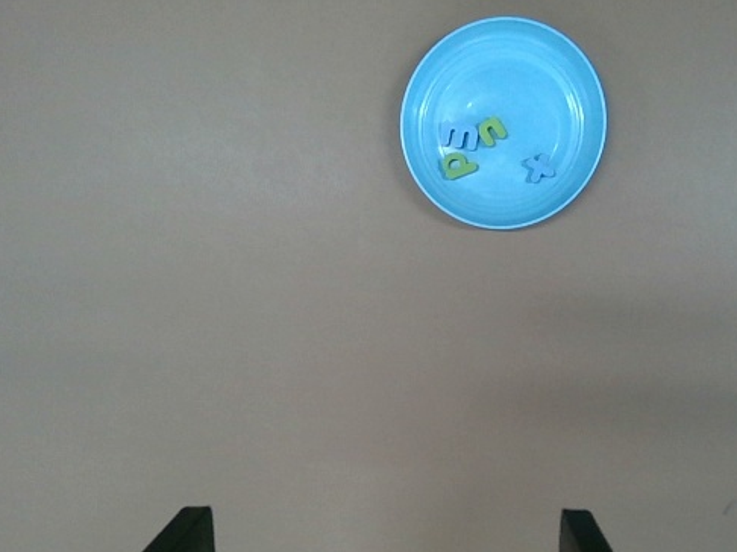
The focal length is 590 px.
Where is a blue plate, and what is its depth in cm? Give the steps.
Pixel: (511, 78)
Endpoints: (503, 17), (503, 228)
Span in the image = 228 − 17 = 211 px
Physical span ≈ 19.9 cm
Depth = focal length × physical span / span in the image = 590 × 19.9 / 211 = 55.6 cm
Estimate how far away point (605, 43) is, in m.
0.58
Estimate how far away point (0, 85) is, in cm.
60.7
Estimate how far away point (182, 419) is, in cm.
66.0
